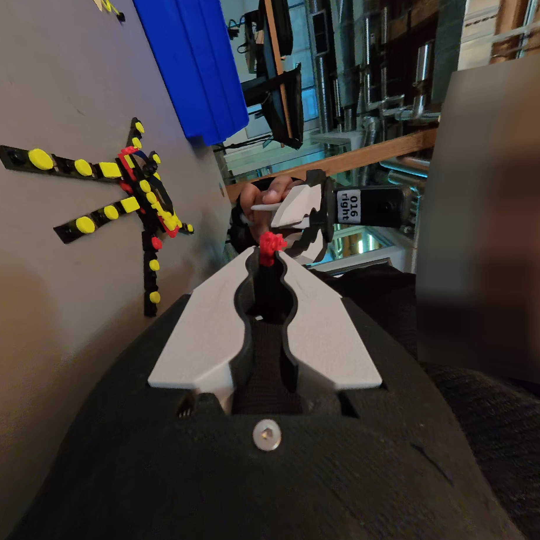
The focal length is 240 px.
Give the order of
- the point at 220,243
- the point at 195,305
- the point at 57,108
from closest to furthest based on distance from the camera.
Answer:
the point at 195,305 < the point at 57,108 < the point at 220,243

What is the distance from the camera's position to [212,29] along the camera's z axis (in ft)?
1.001

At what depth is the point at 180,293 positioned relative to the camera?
0.211m

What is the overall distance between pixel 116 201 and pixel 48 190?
0.048 m

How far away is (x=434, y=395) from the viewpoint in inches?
2.39

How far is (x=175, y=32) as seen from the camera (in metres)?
0.308

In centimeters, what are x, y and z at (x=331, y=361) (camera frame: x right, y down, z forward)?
(1.8, 2.7, 6.9)

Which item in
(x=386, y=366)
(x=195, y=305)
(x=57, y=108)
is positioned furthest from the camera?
(x=57, y=108)

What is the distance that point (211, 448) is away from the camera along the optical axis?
4.7cm

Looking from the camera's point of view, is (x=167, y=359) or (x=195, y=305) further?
(x=195, y=305)

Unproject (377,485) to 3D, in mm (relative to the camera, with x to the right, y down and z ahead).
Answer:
(20, 40, 42)

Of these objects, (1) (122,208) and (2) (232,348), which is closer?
(2) (232,348)

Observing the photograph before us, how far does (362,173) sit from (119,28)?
13.748 feet

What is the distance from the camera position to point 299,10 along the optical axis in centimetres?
503.3

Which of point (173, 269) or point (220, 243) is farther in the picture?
point (220, 243)

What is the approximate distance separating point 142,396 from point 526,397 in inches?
10.34

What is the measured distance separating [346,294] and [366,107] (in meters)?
4.767

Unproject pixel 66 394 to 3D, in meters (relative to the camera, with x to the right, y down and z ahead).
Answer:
(-0.080, 0.049, 0.092)

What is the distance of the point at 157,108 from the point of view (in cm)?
28.2

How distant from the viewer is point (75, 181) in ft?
0.415

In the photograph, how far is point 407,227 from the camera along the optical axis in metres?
3.136

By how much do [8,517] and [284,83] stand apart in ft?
5.641

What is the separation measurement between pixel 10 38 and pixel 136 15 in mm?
278
